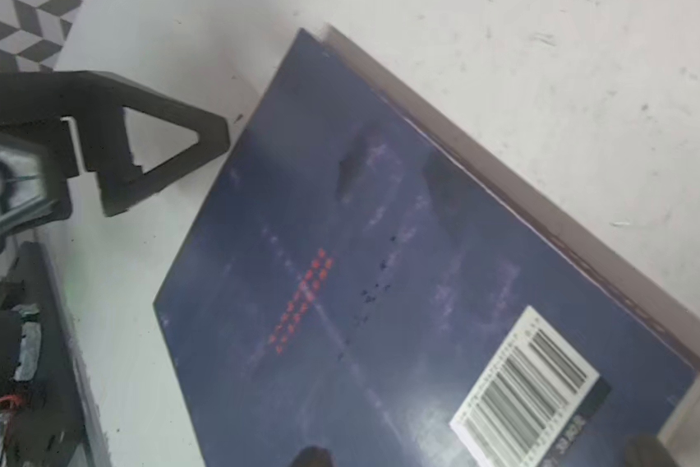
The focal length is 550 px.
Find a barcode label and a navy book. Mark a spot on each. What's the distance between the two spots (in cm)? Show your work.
Barcode label: at (525, 397), depth: about 14.2 cm
Navy book: at (382, 325), depth: about 17.8 cm
Gap in the image plane: about 4.0 cm
Depth gap = 17.8 - 14.2 = 3.6 cm
Total distance = sqrt(gap in the image plane^2 + depth gap^2) = sqrt(4.0^2 + 3.6^2) = 5.4 cm
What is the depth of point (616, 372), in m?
0.13
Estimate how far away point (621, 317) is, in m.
0.13
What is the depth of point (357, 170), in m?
0.20
